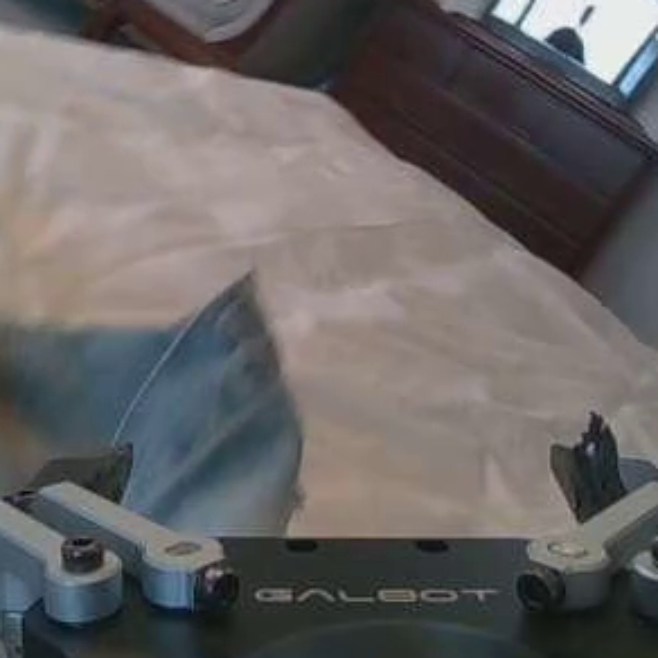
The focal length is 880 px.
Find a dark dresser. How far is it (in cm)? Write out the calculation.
Position in the image: (550, 161)
Opposite edges: (365, 29), (622, 213)
Size in pixels = sqrt((622 - 365)**2 + (213 - 29)**2) = 316 px
Physical size ~ 110.7 cm
Distance from the camera = focal length * physical size / size in pixels = 880 * 110.7 / 316 = 308.3 cm
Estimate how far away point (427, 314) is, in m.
0.978
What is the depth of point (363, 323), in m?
0.797
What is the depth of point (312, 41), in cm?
330.9
